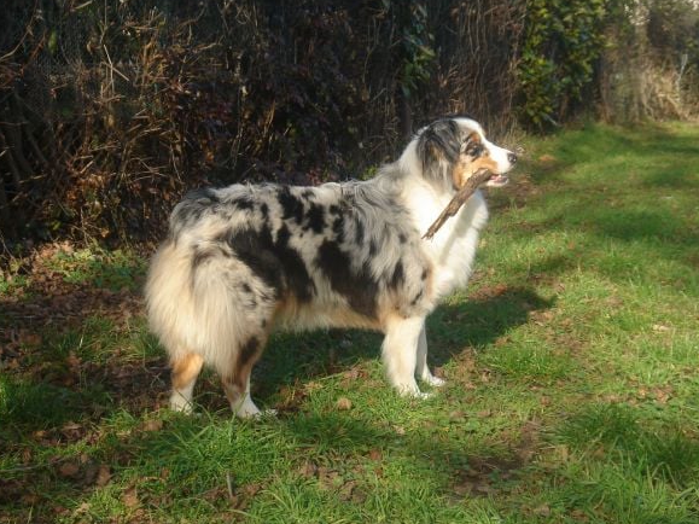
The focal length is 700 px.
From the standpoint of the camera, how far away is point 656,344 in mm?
4733

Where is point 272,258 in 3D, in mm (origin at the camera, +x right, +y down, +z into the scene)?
(-414, -16, 3773)

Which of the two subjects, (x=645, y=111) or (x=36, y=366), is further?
(x=645, y=111)

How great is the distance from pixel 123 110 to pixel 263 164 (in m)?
1.57

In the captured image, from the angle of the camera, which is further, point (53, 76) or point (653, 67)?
point (653, 67)

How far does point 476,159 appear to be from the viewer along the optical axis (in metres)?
4.32

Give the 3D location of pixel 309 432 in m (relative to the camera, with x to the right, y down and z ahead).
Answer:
(-0.21, 0.90, 3.70)

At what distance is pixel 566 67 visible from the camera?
12.9m

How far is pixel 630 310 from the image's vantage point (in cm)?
533

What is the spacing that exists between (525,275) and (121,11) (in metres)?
4.14

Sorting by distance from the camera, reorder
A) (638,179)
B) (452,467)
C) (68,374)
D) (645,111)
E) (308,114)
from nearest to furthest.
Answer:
1. (452,467)
2. (68,374)
3. (308,114)
4. (638,179)
5. (645,111)

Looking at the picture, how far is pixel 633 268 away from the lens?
245 inches

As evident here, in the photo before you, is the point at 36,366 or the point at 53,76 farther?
the point at 53,76

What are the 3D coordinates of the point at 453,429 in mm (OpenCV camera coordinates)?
(574, 925, 3893)

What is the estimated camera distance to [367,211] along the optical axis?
13.6ft

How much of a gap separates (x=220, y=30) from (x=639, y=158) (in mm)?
7504

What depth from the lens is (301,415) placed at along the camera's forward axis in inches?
152

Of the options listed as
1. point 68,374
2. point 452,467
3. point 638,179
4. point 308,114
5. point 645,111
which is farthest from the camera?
point 645,111

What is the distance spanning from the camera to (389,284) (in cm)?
414

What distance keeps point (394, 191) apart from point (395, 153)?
5.02m

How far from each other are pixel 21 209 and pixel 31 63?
1166 mm

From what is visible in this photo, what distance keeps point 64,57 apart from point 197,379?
292 centimetres

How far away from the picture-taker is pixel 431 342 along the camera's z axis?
5.22 m
